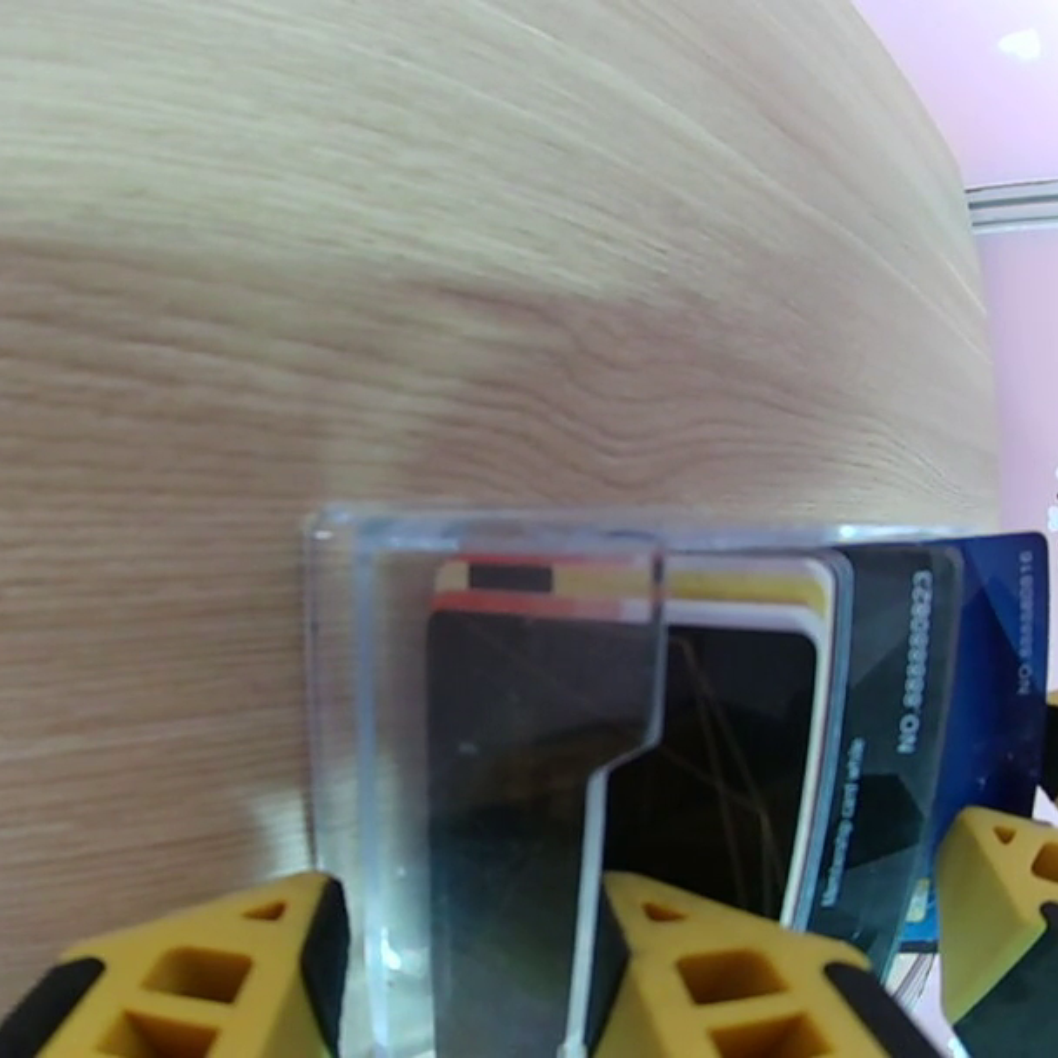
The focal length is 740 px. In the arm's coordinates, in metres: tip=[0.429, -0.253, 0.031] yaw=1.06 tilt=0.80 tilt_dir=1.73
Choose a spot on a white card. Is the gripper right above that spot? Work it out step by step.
White card: pixel (804, 729)
Going straight down, the gripper lands at: (403, 868)
Gap right in the image ≈ 0.032 m
Gap up in the image ≈ 0.024 m
Image right, in the arm's axes = (cos(yaw), sin(yaw)) = (cos(1.06), sin(1.06)) = (0.489, 0.872)
Image up, in the arm's axes = (-sin(yaw), cos(yaw)) = (-0.872, 0.489)
Move = gap right × image right + gap up × image up = 0.032 × (0.489, 0.872) + 0.024 × (-0.872, 0.489) = (-0.005, 0.040) m
Target = tip + move = (0.429, -0.253) + (-0.005, 0.040) = (0.424, -0.213) m
Distance to move = √((-0.005)² + 0.040²) = 0.040 m
Lined up (within 0.02 m)? 0.040 ≥ 0.02, so no
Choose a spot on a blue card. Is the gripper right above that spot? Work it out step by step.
Blue card: pixel (994, 681)
Going straight down, the gripper lands at: (403, 868)
Gap right in the image ≈ 0.089 m
Gap up in the image ≈ 0.023 m
Image right, in the arm's axes = (cos(yaw), sin(yaw)) = (cos(1.06), sin(1.06)) = (0.489, 0.872)
Image up, in the arm's axes = (-sin(yaw), cos(yaw)) = (-0.872, 0.489)
Move = gap right × image right + gap up × image up = 0.089 × (0.489, 0.872) + 0.023 × (-0.872, 0.489) = (0.023, 0.089) m
Target = tip + move = (0.429, -0.253) + (0.023, 0.089) = (0.452, -0.164) m
Distance to move = √(0.023² + 0.089²) = 0.092 m
Lined up (within 0.02 m)? 0.092 ≥ 0.02, so no
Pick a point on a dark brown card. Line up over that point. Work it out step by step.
Dark brown card: pixel (514, 782)
Going straight down, the gripper lands at: (403, 868)
Gap right in the image ≈ 0.009 m
Gap up in the image ≈ 0.017 m
Image right, in the arm's axes = (cos(yaw), sin(yaw)) = (cos(1.06), sin(1.06)) = (0.489, 0.872)
Image up, in the arm's axes = (-sin(yaw), cos(yaw)) = (-0.872, 0.489)
Move = gap right × image right + gap up × image up = 0.009 × (0.489, 0.872) + 0.017 × (-0.872, 0.489) = (-0.010, 0.016) m
Target = tip + move = (0.429, -0.253) + (-0.010, 0.016) = (0.419, -0.237) m
Distance to move = √((-0.010)² + 0.016²) = 0.019 m
Lined up before the move (within 0.02 m)? 0.019 < 0.02, so yes
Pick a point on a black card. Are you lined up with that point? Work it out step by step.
Black card: pixel (888, 716)
Going straight down, the gripper lands at: (403, 868)
Gap right in the image ≈ 0.053 m
Gap up in the image ≈ 0.023 m
Image right, in the arm's axes = (cos(yaw), sin(yaw)) = (cos(1.06), sin(1.06)) = (0.489, 0.872)
Image up, in the arm's axes = (-sin(yaw), cos(yaw)) = (-0.872, 0.489)
Move = gap right × image right + gap up × image up = 0.053 × (0.489, 0.872) + 0.023 × (-0.872, 0.489) = (0.006, 0.057) m
Target = tip + move = (0.429, -0.253) + (0.006, 0.057) = (0.435, -0.196) m
Distance to move = √(0.006² + 0.057²) = 0.057 m
Lined up (within 0.02 m)? 0.057 ≥ 0.02, so no
